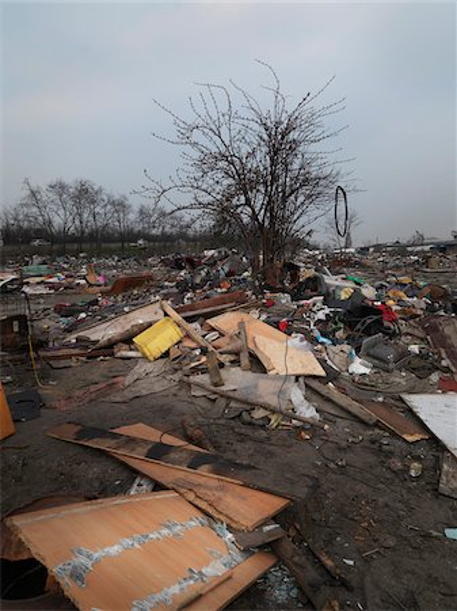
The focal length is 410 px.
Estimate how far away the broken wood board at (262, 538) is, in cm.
230.2
